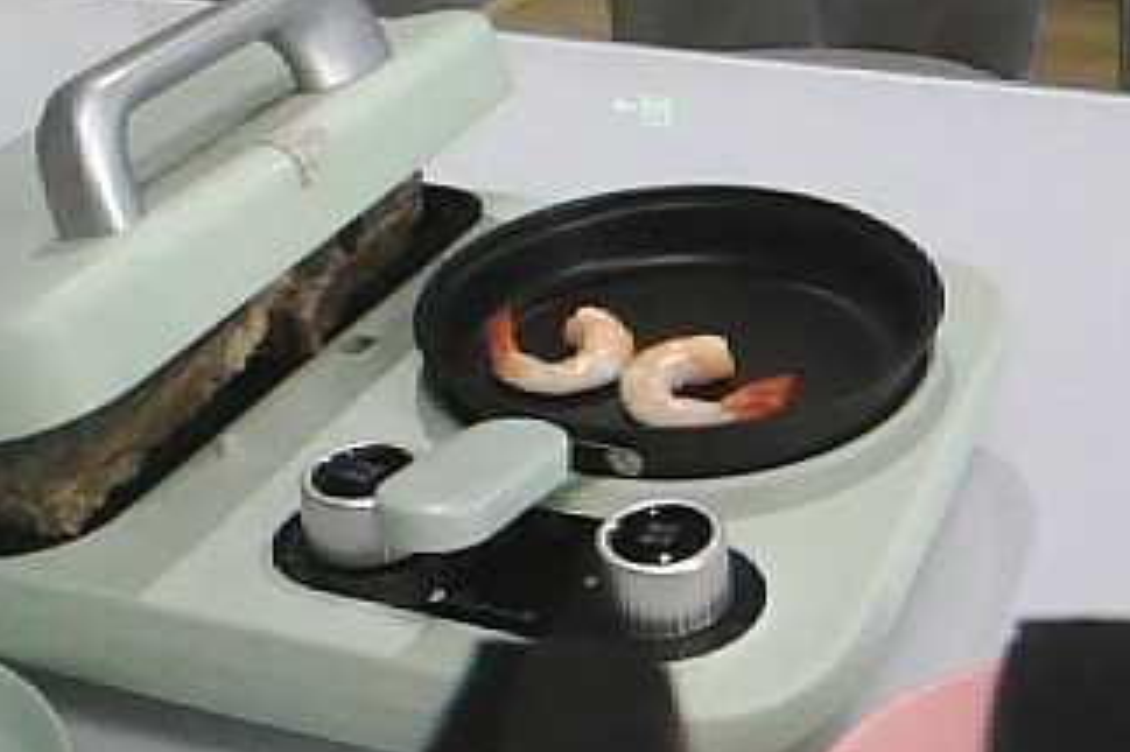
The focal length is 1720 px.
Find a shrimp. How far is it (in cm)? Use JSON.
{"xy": [690, 358], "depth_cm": 52.8}
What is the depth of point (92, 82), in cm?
46.1
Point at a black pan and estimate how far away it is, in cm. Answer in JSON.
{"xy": [816, 288], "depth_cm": 59.0}
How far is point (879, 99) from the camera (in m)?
0.907
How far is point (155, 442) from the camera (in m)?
0.483
